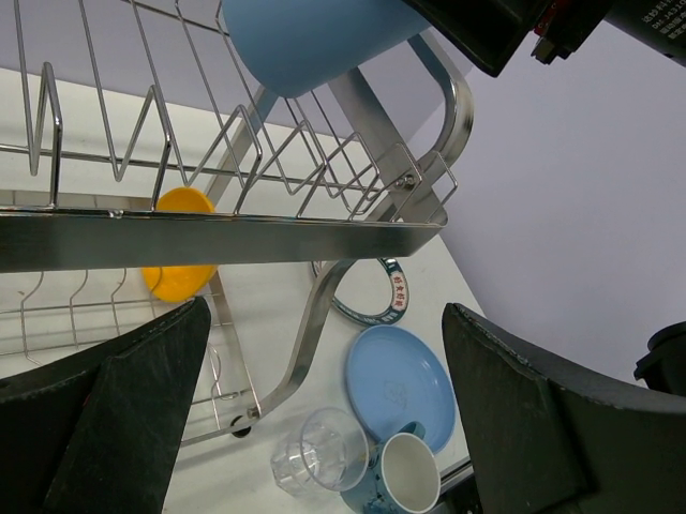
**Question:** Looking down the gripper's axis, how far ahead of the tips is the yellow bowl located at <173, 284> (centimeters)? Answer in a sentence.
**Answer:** Counting only the direction the gripper points, the yellow bowl located at <173, 284> is ahead of the jaw tips by 19.4 centimeters.

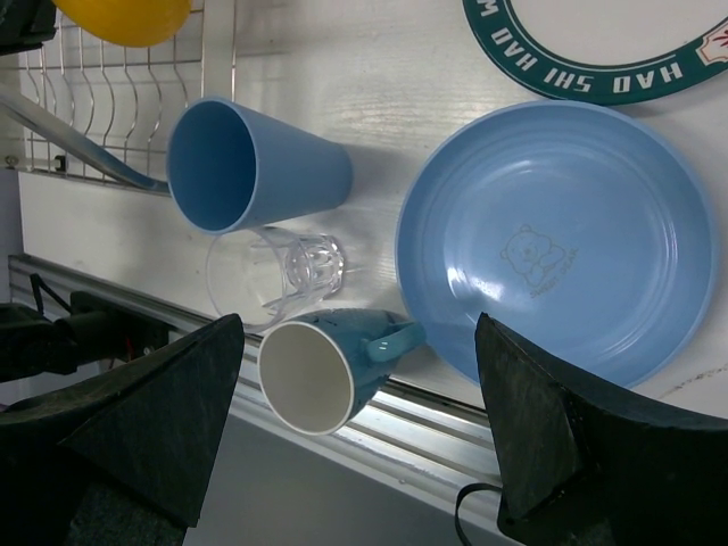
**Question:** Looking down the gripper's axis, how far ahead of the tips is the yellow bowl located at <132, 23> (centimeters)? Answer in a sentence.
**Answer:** Counting only the direction the gripper points, the yellow bowl located at <132, 23> is ahead of the jaw tips by 28.0 centimeters.

